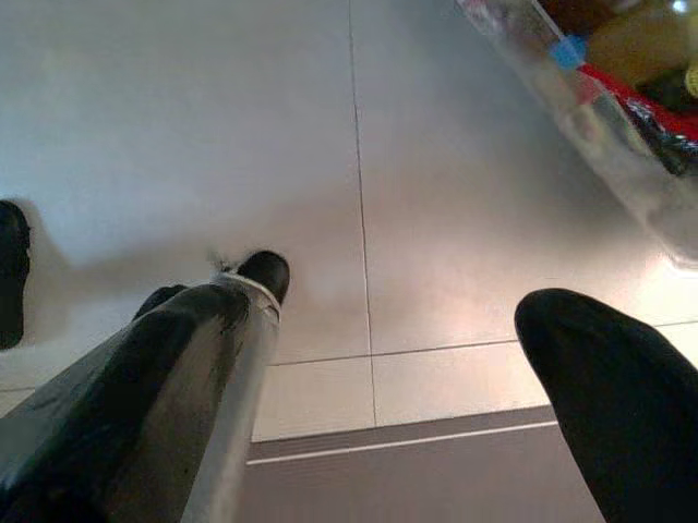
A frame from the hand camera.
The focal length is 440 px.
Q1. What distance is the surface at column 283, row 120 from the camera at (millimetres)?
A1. 601mm

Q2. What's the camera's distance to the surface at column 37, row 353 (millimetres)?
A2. 619mm

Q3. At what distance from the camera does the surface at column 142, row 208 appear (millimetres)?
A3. 602mm

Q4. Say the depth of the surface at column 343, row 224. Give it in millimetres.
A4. 629mm

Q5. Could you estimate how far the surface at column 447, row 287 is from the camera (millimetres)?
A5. 650mm

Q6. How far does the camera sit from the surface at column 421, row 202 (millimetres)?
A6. 630mm

